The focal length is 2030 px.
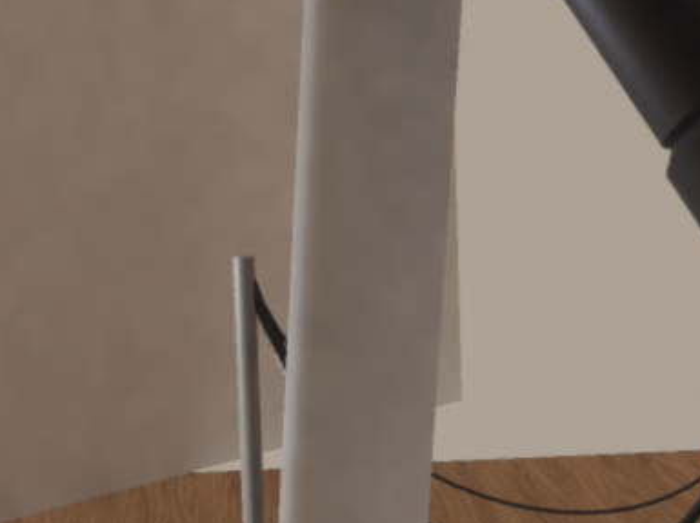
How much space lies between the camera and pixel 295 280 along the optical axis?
728 mm

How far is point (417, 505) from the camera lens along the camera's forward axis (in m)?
0.737

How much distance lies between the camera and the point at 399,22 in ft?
2.274

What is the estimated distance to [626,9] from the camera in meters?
0.572

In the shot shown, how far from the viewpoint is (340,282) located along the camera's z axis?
71.2cm

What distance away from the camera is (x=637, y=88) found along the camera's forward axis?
1.909 feet

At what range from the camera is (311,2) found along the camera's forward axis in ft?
2.319
